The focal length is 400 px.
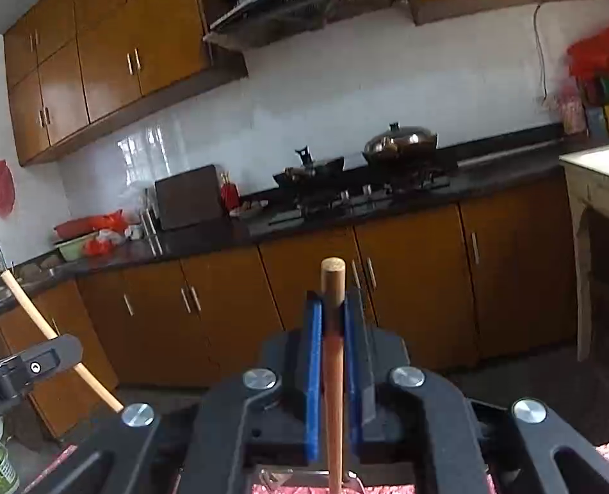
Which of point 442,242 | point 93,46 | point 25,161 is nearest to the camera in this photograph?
point 442,242

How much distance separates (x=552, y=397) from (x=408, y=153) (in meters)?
1.076

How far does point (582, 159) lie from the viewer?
3.138 ft

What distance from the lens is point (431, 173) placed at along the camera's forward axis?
61.35 inches

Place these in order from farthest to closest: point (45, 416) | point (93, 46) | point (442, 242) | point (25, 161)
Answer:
1. point (25, 161)
2. point (93, 46)
3. point (45, 416)
4. point (442, 242)

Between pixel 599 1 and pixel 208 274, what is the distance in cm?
231.5

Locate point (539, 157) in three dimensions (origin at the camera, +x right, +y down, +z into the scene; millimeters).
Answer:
(953, -348, 1364)

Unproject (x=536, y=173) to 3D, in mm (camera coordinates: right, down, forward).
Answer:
(789, -235, 1156)

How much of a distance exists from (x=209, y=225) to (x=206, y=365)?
0.696m

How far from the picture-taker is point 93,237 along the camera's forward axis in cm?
215.1

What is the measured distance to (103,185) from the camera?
2.360 m

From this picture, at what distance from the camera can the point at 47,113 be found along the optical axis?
1890 millimetres

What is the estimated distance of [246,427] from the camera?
0.231 feet

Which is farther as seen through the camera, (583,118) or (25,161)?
(25,161)

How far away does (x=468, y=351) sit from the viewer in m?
1.427

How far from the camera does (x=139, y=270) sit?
1.711 meters

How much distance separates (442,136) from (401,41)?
1.635ft

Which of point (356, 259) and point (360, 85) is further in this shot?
point (360, 85)

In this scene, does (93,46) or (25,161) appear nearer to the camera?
(93,46)

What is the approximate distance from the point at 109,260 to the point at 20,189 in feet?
3.188

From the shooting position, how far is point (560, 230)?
1.186 meters

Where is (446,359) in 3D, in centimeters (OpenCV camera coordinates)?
(55.6, 46.1, 146.3)

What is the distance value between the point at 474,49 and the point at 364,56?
535 millimetres
